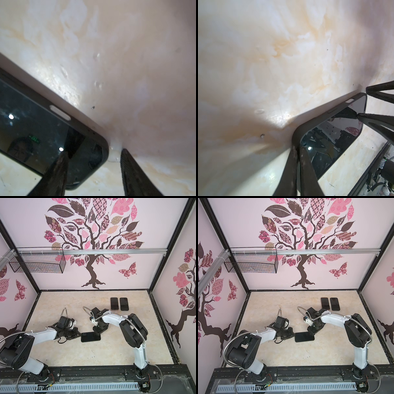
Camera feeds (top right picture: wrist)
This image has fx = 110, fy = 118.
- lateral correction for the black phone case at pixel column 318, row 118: right
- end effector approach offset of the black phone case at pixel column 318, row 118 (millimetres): 29
